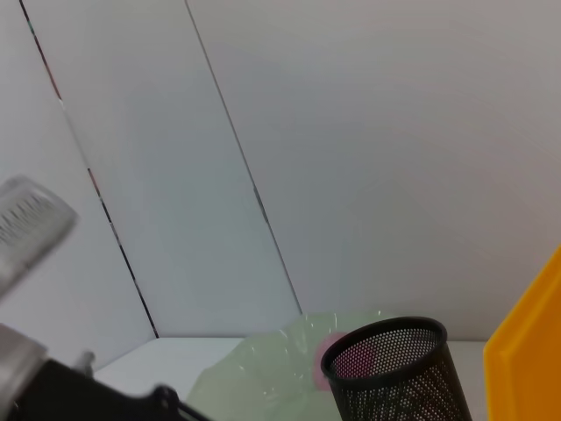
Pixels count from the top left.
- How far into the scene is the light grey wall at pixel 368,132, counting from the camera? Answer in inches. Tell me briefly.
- Roughly 21.2 inches from the viewpoint.
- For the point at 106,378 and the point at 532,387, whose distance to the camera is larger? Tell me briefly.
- the point at 106,378
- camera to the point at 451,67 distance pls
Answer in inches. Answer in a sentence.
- That's 18.1 inches.
